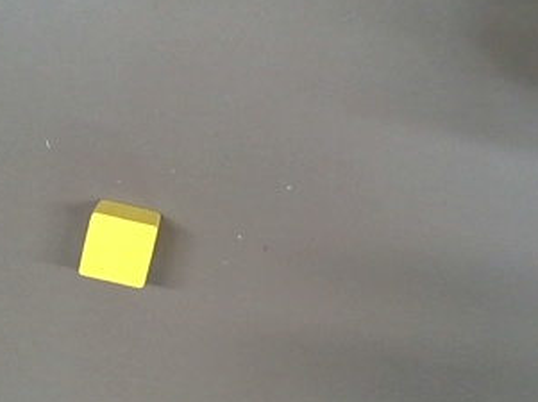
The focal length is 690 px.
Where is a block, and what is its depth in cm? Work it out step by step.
Pixel: (118, 243)
Opposite edges: (84, 235), (154, 251)
Size in the image = √((154 - 84)² + (251 - 235)²) = 72 px
Actual size ≈ 5.2 cm
Depth = focal length × actual size / size in the image = 690 × 5.2 / 72 = 49.8 cm
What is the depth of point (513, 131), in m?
0.535
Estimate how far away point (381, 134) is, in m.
0.537
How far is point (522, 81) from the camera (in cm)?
52.7
